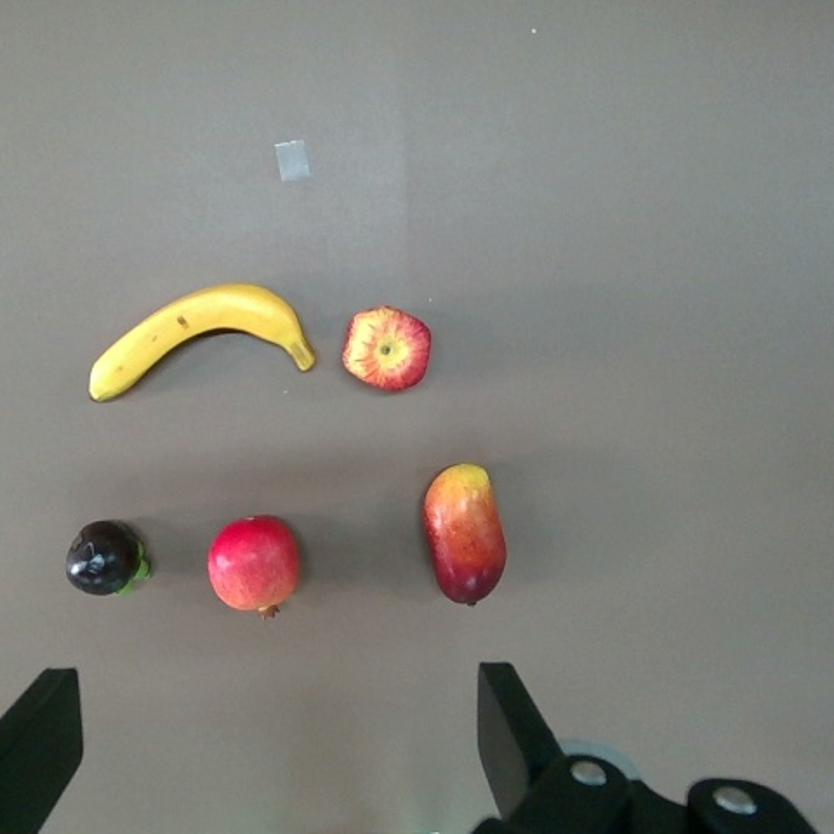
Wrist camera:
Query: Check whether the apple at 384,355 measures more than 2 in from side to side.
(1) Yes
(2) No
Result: 1
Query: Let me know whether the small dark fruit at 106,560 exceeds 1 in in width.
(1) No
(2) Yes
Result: 2
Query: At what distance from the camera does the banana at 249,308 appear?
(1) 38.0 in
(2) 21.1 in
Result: 2
